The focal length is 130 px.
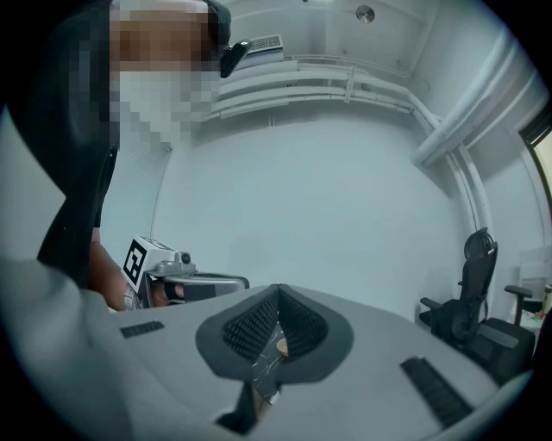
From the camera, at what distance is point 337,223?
3.401 ft

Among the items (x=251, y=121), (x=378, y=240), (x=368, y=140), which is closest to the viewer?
(x=378, y=240)

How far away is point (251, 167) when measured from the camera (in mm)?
1276

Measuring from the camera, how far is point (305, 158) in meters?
1.212

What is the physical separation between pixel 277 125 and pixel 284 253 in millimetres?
1462

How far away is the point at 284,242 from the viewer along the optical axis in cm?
106.3

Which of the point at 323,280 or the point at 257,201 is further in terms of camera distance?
the point at 257,201

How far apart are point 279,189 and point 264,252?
1.890 feet

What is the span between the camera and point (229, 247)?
3.660ft

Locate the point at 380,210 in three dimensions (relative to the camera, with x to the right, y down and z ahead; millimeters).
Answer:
(937, -86, 1002)

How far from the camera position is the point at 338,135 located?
4.033 feet

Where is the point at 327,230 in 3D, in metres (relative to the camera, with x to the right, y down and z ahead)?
(0.411, 0.086, 1.036)

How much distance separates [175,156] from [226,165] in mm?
657

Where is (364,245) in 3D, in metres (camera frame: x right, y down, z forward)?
(0.725, 0.217, 0.962)

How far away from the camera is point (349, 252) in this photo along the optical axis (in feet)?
3.179

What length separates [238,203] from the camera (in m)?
1.201

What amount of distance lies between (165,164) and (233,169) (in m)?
0.772

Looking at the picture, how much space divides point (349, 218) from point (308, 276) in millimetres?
596

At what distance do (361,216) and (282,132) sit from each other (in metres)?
1.235

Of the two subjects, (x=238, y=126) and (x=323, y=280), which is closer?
(x=323, y=280)

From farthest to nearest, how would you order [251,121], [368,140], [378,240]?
[251,121]
[368,140]
[378,240]

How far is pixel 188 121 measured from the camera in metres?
1.192
